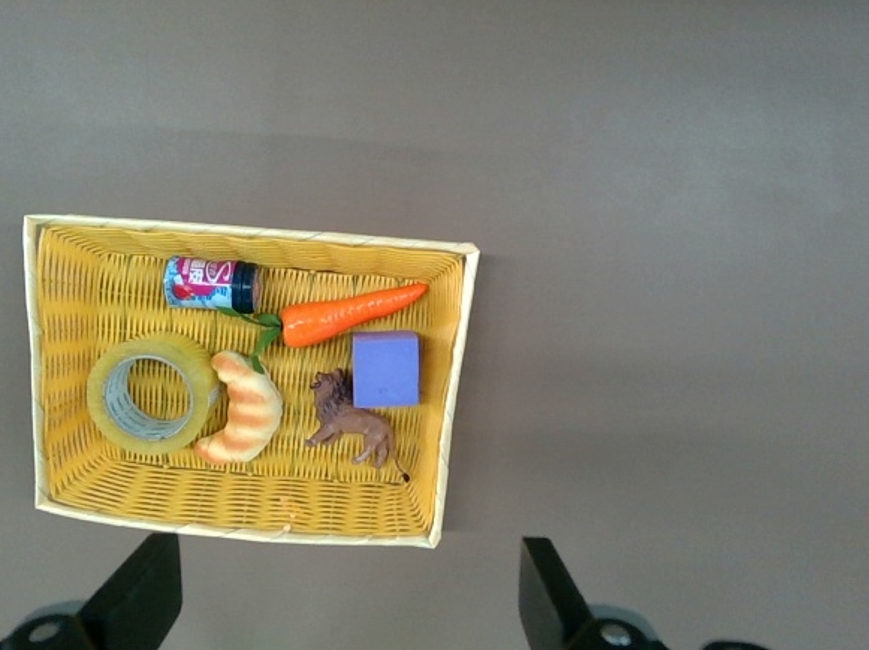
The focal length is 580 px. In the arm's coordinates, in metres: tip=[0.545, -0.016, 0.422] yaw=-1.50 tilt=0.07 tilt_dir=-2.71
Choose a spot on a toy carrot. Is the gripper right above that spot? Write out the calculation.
Toy carrot: at (305, 323)
Going straight down, the gripper lands at: (367, 324)
Error right in the image ≈ -0.057 m
Error up in the image ≈ 0.006 m
Image right, in the arm's axes = (cos(yaw), sin(yaw)) = (cos(-1.50), sin(-1.50)) = (0.071, -0.997)
Image up, in the arm's axes = (-sin(yaw), cos(yaw)) = (0.997, 0.071)
Move = error right × image right + error up × image up = -0.057 × (0.071, -0.997) + 0.006 × (0.997, 0.071) = (0.002, 0.057) m
New position = tip + move = (0.545, -0.016) + (0.002, 0.057) = (0.547, 0.041) m
Distance to move = √(0.002² + 0.057²) = 0.057 m
Lined up (within 0.02 m)? 0.057 ≥ 0.02, so no
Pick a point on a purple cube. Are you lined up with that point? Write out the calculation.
Purple cube: at (385, 356)
Going straight down, the gripper lands at: (367, 324)
Error right in the image ≈ 0.015 m
Error up in the image ≈ -0.022 m
Image right, in the arm's axes = (cos(yaw), sin(yaw)) = (cos(-1.50), sin(-1.50)) = (0.071, -0.997)
Image up, in the arm's axes = (-sin(yaw), cos(yaw)) = (0.997, 0.071)
Move = error right × image right + error up × image up = 0.015 × (0.071, -0.997) + (-0.022) × (0.997, 0.071) = (-0.021, -0.017) m
New position = tip + move = (0.545, -0.016) + (-0.021, -0.017) = (0.524, -0.033) m
Distance to move = √((-0.021)² + (-0.017)²) = 0.027 m
Lined up (within 0.02 m)? 0.027 ≥ 0.02, so no
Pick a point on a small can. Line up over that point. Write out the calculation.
Small can: at (196, 281)
Going straight down, the gripper lands at: (367, 324)
Error right in the image ≈ -0.151 m
Error up in the image ≈ 0.048 m
Image right, in the arm's axes = (cos(yaw), sin(yaw)) = (cos(-1.50), sin(-1.50)) = (0.071, -0.997)
Image up, in the arm's axes = (-sin(yaw), cos(yaw)) = (0.997, 0.071)
Move = error right × image right + error up × image up = -0.151 × (0.071, -0.997) + 0.048 × (0.997, 0.071) = (0.037, 0.154) m
New position = tip + move = (0.545, -0.016) + (0.037, 0.154) = (0.582, 0.138) m
Distance to move = √(0.037² + 0.154²) = 0.158 m
Lined up before the move (within 0.02 m)? 0.158 ≥ 0.02, so no
